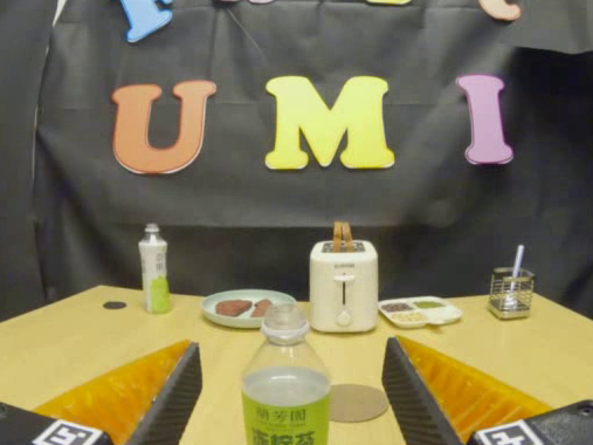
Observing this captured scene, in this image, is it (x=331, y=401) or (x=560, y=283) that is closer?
(x=331, y=401)

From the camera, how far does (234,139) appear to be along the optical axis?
0.97 m

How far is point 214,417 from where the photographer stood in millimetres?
355

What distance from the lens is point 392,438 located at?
0.31 metres

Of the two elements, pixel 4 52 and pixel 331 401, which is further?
pixel 4 52

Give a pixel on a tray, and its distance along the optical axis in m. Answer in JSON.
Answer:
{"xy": [421, 309], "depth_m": 0.720}

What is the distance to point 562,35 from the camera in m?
0.83

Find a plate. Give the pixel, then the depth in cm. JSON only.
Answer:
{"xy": [246, 307], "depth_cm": 76.4}

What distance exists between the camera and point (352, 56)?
3.111 feet

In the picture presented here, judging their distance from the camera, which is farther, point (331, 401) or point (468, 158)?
point (468, 158)

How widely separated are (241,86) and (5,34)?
0.79 m

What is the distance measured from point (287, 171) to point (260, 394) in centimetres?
80.6

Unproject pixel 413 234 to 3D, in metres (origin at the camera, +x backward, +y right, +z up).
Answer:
(-0.947, 0.303, -0.040)

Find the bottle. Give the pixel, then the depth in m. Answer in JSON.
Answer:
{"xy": [284, 404], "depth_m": 0.199}

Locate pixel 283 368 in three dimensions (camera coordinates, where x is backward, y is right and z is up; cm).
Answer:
(-20.9, -0.8, -10.0)

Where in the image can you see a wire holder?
(510, 293)

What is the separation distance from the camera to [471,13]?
2.946 feet

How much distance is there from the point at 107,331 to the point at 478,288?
90.7 cm

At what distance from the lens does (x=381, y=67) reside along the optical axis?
949 millimetres

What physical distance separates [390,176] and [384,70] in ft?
1.13

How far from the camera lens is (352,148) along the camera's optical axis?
3.148ft

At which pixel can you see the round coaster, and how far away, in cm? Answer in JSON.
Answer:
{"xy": [358, 402], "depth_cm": 39.1}

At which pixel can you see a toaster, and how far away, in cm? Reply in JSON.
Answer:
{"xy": [343, 285], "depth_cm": 64.1}
